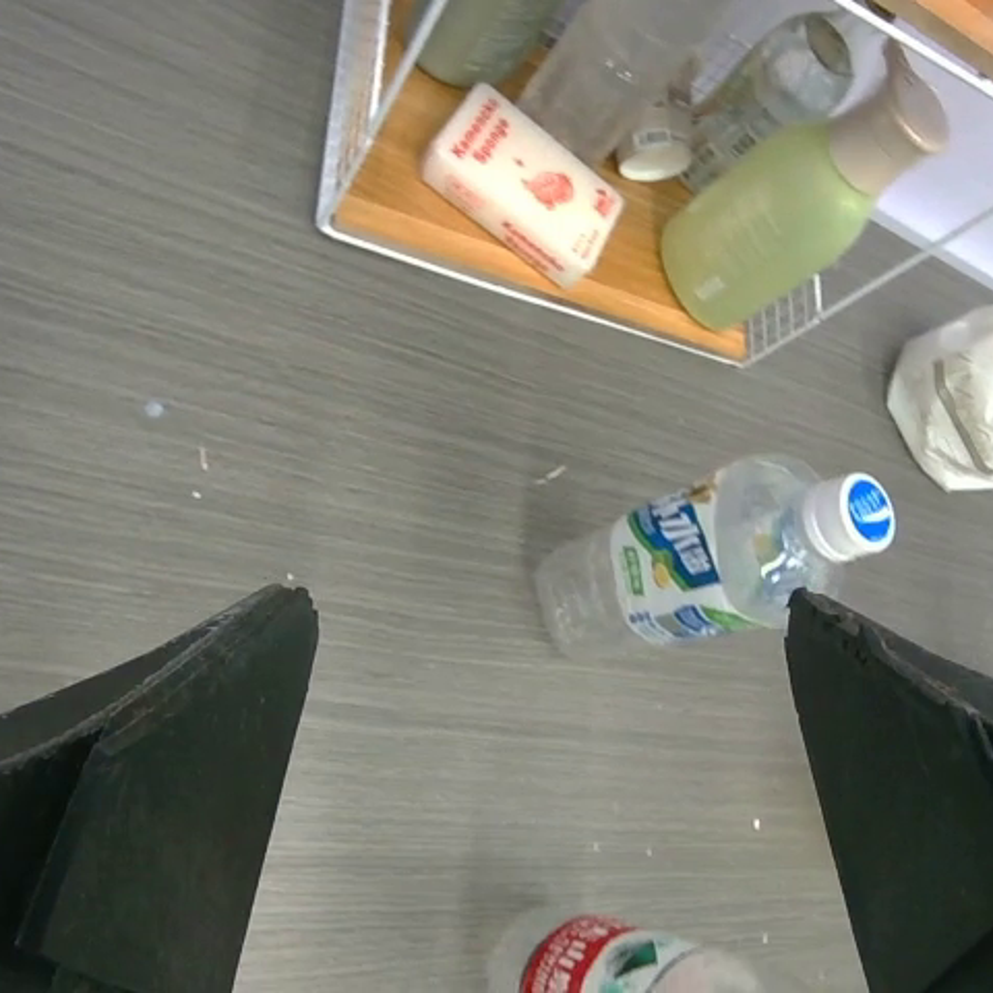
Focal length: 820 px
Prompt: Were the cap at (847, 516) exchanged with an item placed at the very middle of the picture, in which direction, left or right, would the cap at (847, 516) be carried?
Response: left

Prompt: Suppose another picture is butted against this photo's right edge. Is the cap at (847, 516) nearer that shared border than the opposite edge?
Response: yes

